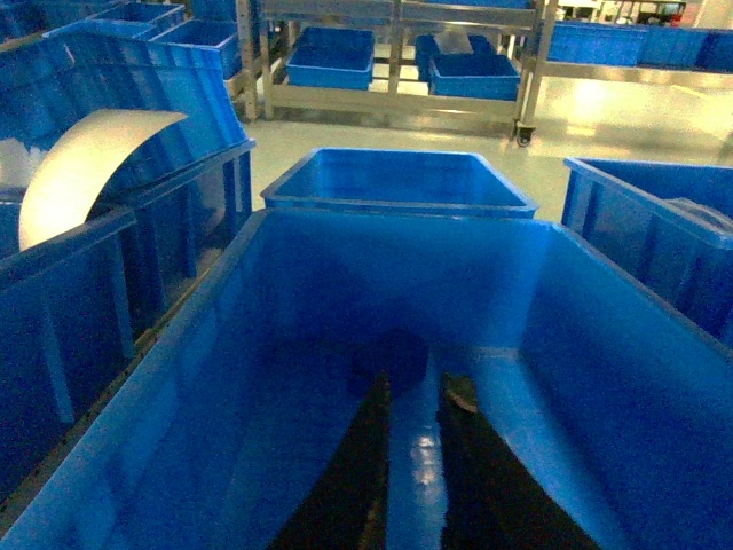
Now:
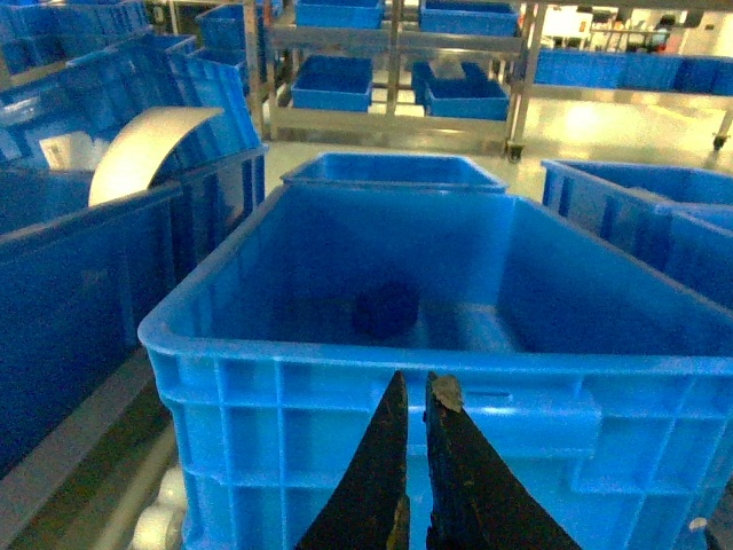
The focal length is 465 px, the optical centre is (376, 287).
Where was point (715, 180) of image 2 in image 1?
out of view
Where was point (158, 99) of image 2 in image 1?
[108, 97]
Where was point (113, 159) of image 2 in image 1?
[47, 180]
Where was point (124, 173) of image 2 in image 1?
[58, 200]
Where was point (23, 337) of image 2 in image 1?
out of view
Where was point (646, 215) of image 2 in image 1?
[706, 249]
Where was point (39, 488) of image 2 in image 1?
out of view
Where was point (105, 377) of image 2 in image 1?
[30, 473]
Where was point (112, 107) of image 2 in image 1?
[49, 109]
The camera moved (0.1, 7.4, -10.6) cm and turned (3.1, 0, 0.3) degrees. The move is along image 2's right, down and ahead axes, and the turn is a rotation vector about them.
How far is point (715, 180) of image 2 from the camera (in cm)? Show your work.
Same point in image 1: out of view, so can't triangulate
Estimated depth ≈ 91.2 cm
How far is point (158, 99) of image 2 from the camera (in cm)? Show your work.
Same point in image 1: (108, 97)
Lens distortion: small
Corrected for the turn = (108, 97) rotated by (-3.1, 0, -0.3) degrees = (112, 127)
Disparity in x = 112 − 158 = -46 px
Pixels from centre = 112 − 376 = -264 px
Depth = (focal length × move right − pixels from centre × move ahead) / disparity = (465 × 0.1 − (-264) × (-10.6)) / (-46) = (46.5 − 2798.4) / (-46) = -2751.9 / (-46) = 59.8 cm
